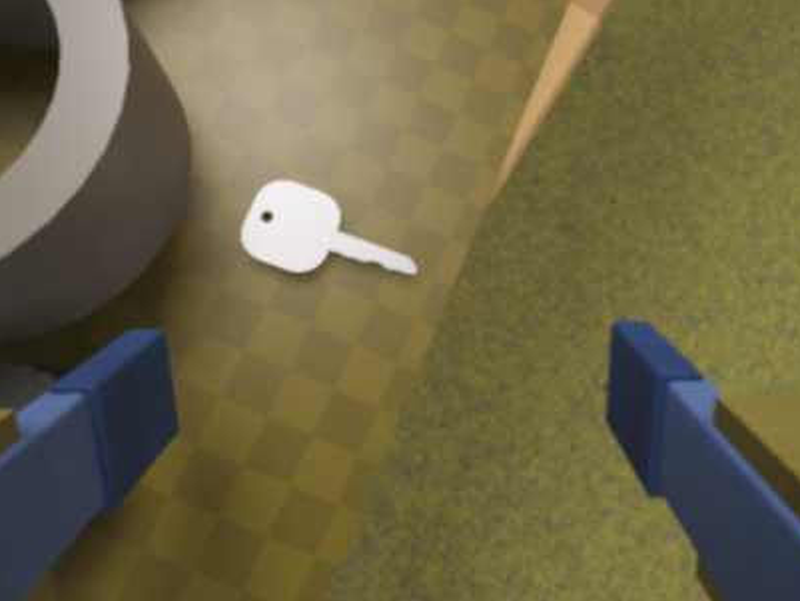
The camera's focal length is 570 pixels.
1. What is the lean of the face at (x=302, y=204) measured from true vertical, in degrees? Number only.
90
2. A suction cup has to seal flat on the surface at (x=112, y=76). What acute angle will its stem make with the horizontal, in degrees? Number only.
90
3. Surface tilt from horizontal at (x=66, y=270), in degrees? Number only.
90
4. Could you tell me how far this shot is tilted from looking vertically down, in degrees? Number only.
11
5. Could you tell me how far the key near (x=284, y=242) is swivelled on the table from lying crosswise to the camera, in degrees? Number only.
20
